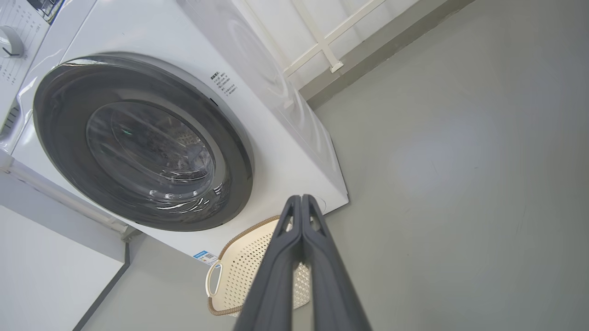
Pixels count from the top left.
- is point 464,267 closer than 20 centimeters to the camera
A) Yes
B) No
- B
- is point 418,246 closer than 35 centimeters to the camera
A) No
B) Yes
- A
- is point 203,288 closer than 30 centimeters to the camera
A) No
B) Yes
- A
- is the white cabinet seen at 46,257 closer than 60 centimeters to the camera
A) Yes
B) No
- B
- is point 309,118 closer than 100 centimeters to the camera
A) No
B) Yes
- B
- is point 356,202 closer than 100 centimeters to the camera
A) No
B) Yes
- B
